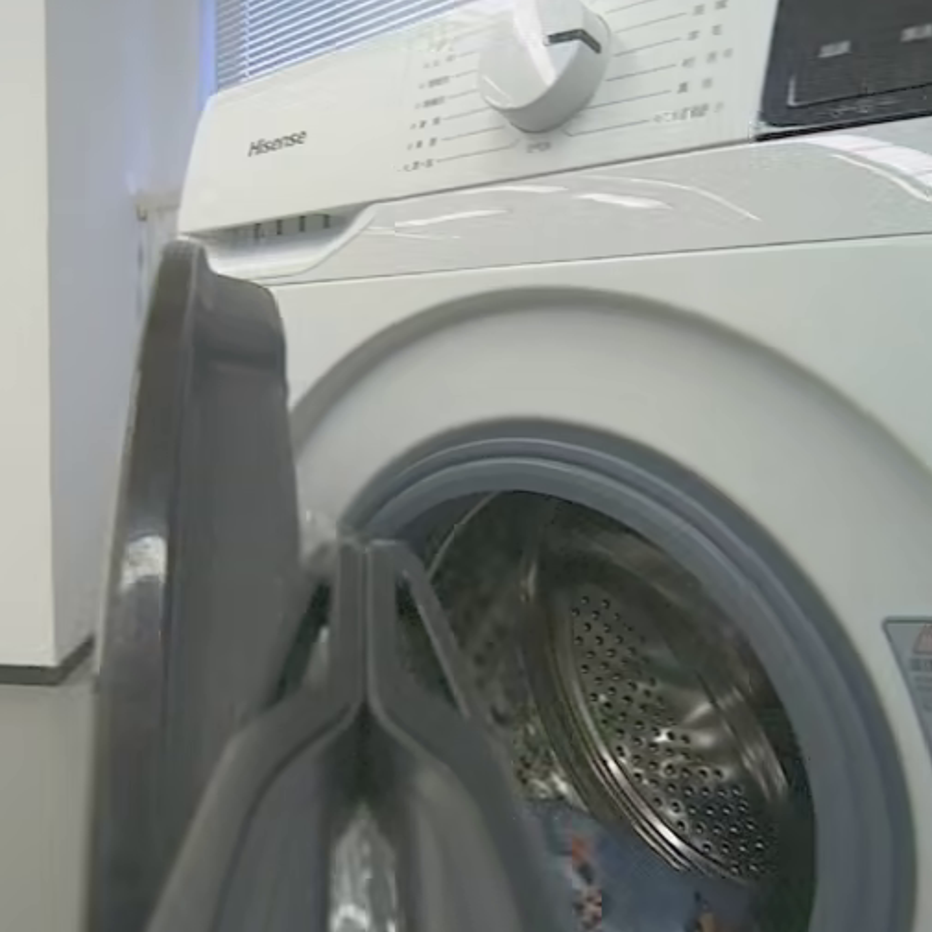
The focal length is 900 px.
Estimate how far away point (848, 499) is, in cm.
30.7
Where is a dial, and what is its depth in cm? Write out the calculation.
Position in the image: (545, 48)
Opposite edges: (506, 119), (581, 0)
Span in the image = √((581 - 506)² + (119 - 0)²) = 141 px
True span ≈ 5.0 cm
Distance from the camera = focal length × true span / span in the image = 900 × 5.0 / 141 = 31.9 cm
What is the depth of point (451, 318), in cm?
39.9
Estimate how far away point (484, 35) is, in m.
0.364
